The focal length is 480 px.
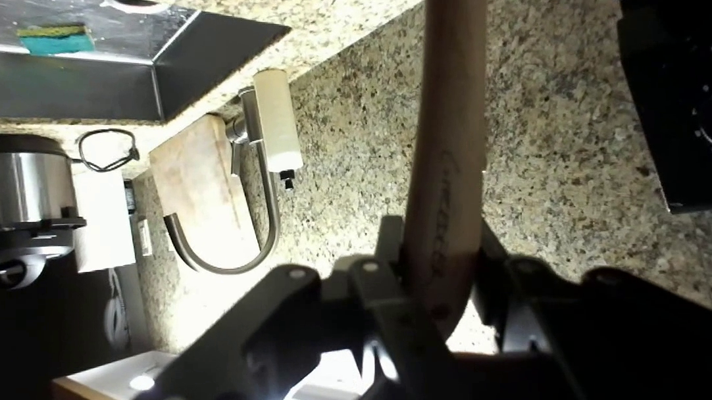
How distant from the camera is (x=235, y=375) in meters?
0.087

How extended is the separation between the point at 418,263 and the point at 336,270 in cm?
2.8

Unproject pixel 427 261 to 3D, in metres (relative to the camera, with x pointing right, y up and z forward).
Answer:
(0.021, -0.018, 0.144)

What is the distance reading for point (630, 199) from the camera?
1.729 ft

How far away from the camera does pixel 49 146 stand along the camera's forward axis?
0.999 meters

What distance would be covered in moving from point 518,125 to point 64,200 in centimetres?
91.0

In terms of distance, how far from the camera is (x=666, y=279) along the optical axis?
51.1 cm

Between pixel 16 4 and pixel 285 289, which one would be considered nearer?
pixel 285 289

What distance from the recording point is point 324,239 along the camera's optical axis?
0.909 meters

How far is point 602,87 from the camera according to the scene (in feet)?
1.755

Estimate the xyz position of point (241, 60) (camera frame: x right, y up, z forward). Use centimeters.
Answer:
(-20.0, 24.2, 83.5)

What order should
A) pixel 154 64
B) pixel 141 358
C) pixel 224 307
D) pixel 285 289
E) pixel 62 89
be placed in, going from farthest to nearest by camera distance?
1. pixel 141 358
2. pixel 224 307
3. pixel 154 64
4. pixel 62 89
5. pixel 285 289

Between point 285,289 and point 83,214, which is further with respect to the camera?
point 83,214

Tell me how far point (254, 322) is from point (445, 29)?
98mm

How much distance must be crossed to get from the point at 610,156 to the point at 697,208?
13.3cm

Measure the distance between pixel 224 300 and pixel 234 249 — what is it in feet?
0.769

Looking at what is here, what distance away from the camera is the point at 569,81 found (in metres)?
0.560

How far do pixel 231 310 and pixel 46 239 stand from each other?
102.6cm

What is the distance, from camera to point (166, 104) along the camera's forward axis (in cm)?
108.3

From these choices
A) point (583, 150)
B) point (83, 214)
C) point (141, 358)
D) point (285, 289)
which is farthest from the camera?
point (141, 358)

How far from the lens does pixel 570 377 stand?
8.4cm

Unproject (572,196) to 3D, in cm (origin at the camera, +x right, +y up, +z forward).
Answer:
(25.2, 0.4, 57.1)

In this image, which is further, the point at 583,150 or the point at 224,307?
the point at 224,307
